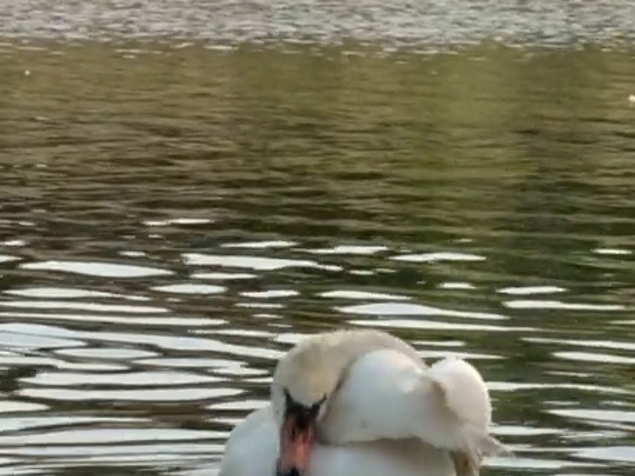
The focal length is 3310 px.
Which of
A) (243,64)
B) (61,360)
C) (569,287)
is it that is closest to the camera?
(61,360)

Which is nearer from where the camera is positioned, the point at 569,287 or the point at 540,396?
the point at 540,396

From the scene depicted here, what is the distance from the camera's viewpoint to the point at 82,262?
13668mm

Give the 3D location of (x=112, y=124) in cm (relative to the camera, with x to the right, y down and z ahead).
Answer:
(-127, -70, 2046)

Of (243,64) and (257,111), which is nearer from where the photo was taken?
(257,111)

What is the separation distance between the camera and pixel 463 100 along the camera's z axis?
23.5m

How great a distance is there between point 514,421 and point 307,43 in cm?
1847

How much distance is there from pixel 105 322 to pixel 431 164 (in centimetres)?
695

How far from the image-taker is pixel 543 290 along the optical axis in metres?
13.1

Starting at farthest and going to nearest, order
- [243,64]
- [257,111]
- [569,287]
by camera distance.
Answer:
1. [243,64]
2. [257,111]
3. [569,287]

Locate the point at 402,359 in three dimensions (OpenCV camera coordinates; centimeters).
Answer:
(21, 29, 802)

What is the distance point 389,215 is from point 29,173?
95.0 inches

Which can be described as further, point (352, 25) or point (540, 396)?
point (352, 25)

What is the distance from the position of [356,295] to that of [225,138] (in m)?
6.98

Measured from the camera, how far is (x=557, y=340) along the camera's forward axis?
11.7 metres

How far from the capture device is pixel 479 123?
850 inches

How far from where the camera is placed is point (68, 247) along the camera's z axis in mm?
14193

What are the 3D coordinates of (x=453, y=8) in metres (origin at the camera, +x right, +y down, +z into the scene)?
(1.34, -2.27, 32.73)

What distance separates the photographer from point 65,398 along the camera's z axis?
10.1m

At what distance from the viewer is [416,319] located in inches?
479

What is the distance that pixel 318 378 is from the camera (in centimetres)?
790

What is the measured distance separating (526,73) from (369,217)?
1057 cm

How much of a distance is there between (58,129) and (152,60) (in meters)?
6.01
